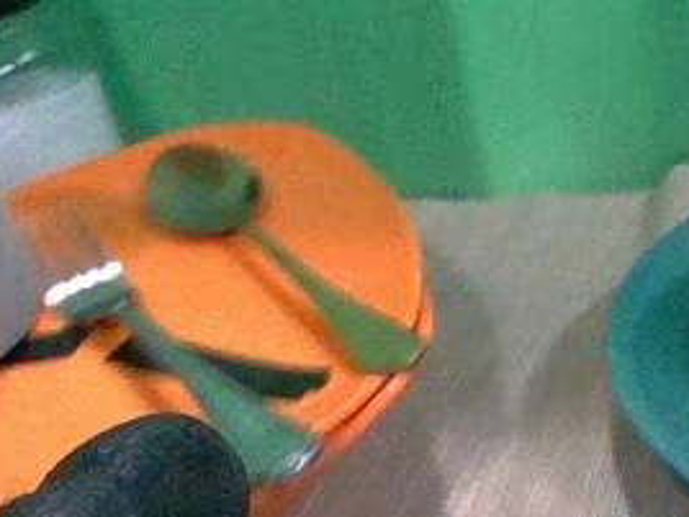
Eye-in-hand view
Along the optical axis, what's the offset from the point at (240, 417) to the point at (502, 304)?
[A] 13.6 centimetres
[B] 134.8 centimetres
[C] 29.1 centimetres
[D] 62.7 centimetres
[A]
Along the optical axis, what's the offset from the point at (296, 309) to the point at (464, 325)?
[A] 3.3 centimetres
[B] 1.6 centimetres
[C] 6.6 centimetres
[C]
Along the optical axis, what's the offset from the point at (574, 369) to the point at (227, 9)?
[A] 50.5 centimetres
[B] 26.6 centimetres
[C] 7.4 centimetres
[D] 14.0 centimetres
[D]
